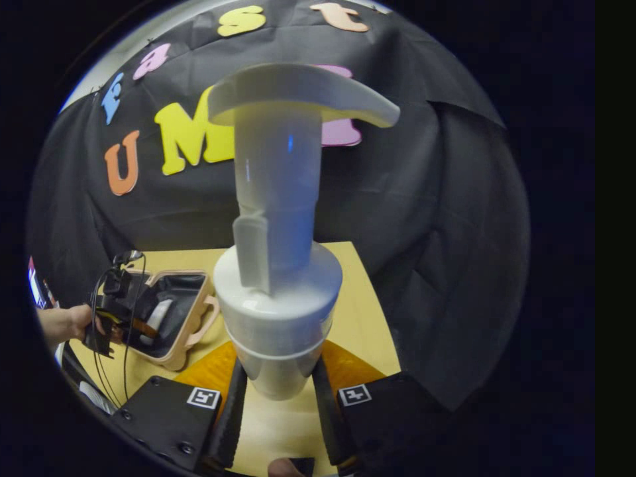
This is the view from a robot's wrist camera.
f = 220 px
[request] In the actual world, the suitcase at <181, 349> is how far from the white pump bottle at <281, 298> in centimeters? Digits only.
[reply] 50.0
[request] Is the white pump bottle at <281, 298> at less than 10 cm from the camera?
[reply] yes
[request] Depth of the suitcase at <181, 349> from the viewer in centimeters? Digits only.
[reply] 36.2
